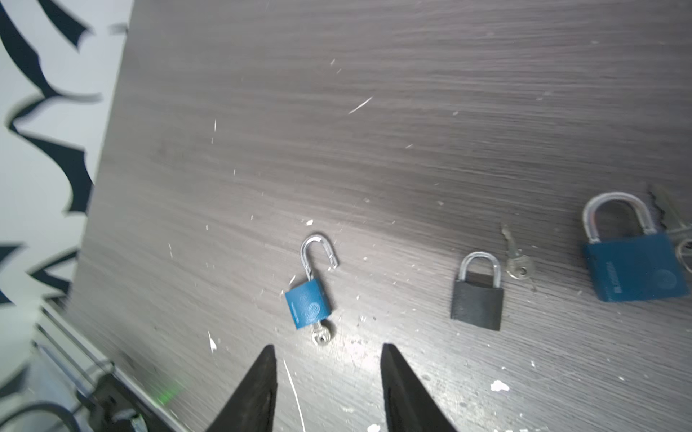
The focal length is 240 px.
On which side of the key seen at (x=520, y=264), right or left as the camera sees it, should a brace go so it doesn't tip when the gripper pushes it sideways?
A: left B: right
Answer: B: right
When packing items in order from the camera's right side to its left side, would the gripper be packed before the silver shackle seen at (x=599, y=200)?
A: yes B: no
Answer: B: no
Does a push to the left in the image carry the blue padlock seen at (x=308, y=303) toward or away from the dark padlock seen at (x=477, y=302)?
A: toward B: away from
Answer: B: away from
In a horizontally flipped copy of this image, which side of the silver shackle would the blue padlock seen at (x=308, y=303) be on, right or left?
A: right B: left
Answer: A: right
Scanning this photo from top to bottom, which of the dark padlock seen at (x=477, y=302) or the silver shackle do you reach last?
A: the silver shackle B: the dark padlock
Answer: B: the dark padlock
